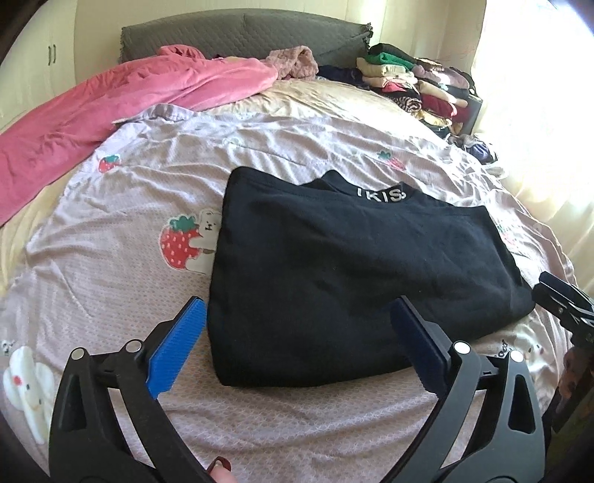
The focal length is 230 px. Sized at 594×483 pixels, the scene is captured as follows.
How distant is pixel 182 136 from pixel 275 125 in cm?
20.1

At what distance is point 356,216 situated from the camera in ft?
0.807

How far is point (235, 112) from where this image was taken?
1.957 feet

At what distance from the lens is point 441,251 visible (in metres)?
0.225

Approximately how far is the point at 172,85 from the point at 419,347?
31.47 inches

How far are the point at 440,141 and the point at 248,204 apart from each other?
0.861 metres

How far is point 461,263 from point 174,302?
0.300 metres

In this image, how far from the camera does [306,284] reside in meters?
0.177

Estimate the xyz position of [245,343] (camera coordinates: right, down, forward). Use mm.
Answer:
(-33, 70, 135)

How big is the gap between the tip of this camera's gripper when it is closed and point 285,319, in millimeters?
34

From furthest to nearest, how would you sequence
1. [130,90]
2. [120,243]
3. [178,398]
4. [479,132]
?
1. [479,132]
2. [130,90]
3. [120,243]
4. [178,398]

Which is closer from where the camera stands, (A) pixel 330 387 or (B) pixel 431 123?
(A) pixel 330 387

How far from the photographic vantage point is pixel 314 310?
0.531 feet

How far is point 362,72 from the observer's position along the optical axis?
1464 millimetres

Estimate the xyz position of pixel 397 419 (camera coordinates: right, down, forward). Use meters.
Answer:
(0.074, 0.135, 0.116)

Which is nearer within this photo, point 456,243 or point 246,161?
point 456,243

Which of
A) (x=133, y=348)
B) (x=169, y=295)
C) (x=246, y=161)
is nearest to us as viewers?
(x=133, y=348)

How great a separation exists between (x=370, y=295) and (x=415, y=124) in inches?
38.14

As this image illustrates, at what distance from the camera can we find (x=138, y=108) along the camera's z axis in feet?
1.469

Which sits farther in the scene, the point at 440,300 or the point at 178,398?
the point at 440,300

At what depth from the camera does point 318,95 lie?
2.963 ft

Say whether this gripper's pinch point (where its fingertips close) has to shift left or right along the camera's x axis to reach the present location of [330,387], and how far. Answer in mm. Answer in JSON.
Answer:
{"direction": "right", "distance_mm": 24}

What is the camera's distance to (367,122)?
0.673m

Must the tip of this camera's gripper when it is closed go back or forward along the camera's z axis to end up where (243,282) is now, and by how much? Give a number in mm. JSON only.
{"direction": "forward", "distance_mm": 42}

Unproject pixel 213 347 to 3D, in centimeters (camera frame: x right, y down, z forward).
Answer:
(-5.5, 7.2, 13.1)

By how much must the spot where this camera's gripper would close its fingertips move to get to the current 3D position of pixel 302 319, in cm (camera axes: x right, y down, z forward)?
(0.4, 2.4, 2.5)

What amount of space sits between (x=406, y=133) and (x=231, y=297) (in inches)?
31.05
